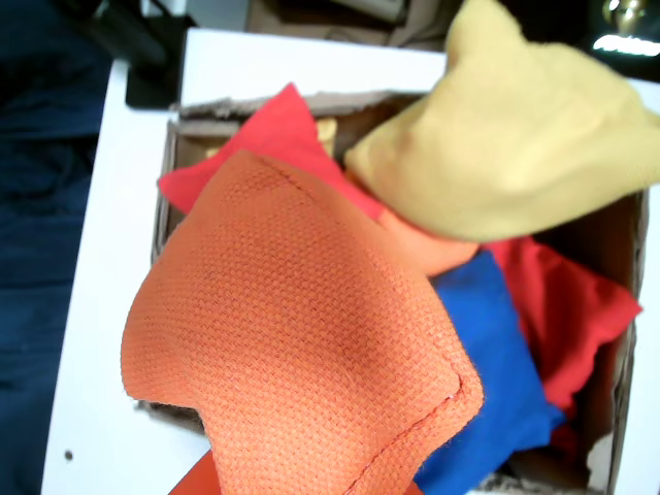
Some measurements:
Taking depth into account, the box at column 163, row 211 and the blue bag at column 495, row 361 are 0.157 m apart.
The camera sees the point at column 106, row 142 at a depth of 0.248 m.
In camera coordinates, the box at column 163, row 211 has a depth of 0.164 m.
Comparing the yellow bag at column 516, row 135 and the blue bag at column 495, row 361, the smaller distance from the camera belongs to the yellow bag.
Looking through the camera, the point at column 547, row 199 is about 0.119 m away.
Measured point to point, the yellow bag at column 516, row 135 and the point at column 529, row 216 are 0.032 m apart.
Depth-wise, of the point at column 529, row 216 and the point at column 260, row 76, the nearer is the point at column 529, row 216.
